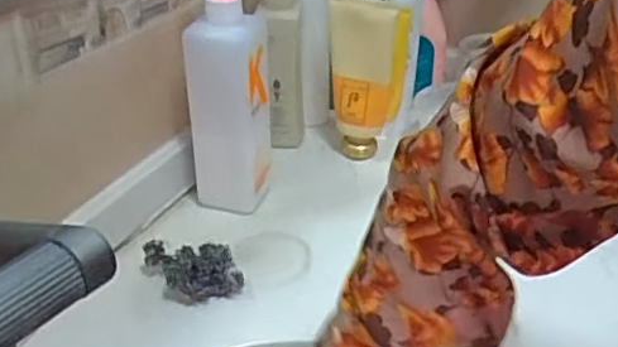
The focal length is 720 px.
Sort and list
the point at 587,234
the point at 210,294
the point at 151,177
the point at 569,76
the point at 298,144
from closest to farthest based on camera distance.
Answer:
the point at 569,76 < the point at 587,234 < the point at 210,294 < the point at 151,177 < the point at 298,144

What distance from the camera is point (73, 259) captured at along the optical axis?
0.282m

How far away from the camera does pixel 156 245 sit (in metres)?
0.598

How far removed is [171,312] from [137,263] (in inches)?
2.66

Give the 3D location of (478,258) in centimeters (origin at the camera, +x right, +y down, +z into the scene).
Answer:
(8.3, 4.1, 34.8)

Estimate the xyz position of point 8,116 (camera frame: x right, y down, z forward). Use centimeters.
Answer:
(-20.5, -3.9, 50.5)

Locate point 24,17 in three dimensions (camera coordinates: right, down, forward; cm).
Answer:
(-19.1, -10.6, 49.7)

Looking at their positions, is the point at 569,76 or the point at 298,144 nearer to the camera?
the point at 569,76

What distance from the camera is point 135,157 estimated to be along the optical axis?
65.5cm

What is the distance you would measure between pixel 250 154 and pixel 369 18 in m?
0.178

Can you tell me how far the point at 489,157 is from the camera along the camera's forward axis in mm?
321

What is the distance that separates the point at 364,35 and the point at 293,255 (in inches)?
9.21

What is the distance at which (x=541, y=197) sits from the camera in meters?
0.316

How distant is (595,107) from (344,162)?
511 millimetres

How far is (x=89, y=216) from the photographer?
0.607 metres

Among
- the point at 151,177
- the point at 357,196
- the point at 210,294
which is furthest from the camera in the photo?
the point at 357,196

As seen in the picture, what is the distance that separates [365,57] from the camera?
731 mm

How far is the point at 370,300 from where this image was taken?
378mm

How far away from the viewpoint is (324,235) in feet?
2.202

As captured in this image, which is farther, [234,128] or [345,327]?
[234,128]

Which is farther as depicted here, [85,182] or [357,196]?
[357,196]

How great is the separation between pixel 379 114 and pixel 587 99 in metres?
0.481

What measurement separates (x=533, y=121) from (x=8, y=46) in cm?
35.5
